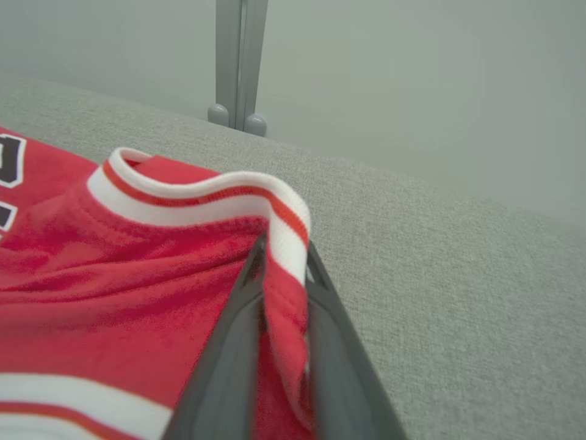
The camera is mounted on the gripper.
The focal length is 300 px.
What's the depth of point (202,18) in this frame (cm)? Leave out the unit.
45.1
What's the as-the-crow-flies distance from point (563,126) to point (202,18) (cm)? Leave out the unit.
56.4
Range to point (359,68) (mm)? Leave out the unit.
460
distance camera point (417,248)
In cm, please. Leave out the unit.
20.4
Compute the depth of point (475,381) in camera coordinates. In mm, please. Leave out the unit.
145
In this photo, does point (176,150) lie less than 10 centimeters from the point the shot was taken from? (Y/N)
N
